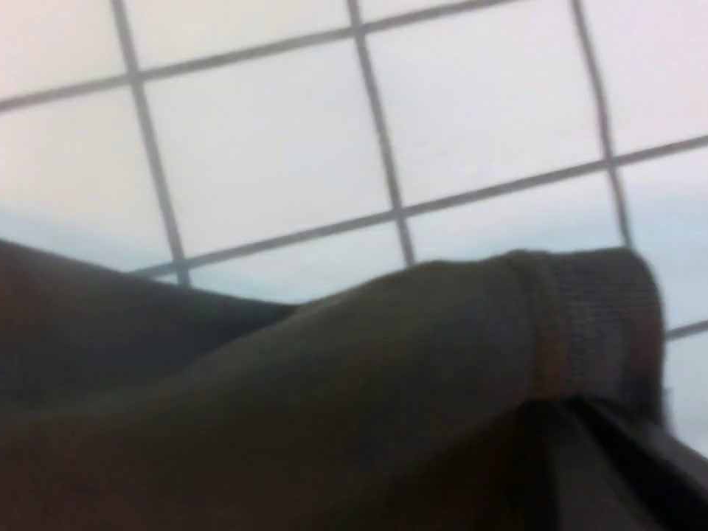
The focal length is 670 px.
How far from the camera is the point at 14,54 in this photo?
192mm

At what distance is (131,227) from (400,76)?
9.2 cm

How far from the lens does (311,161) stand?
200mm

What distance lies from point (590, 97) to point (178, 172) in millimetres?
126

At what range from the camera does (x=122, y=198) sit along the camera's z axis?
194 mm

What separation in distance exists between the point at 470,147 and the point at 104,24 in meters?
0.114

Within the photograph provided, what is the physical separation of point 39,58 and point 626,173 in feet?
0.585

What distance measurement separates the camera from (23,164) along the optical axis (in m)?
0.192

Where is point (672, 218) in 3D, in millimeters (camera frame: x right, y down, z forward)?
(97, -14, 211)

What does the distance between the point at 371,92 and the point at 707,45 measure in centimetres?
10.4

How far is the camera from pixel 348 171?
201mm

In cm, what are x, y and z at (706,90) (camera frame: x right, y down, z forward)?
(10.8, -5.4, 21.1)

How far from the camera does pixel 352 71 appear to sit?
0.663 feet

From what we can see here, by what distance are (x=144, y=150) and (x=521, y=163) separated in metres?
0.113

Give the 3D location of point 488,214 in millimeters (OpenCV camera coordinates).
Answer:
(41, -15, 205)

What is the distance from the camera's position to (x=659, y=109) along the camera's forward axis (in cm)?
21.0

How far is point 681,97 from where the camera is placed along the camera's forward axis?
0.692ft

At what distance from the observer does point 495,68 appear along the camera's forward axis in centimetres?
20.6
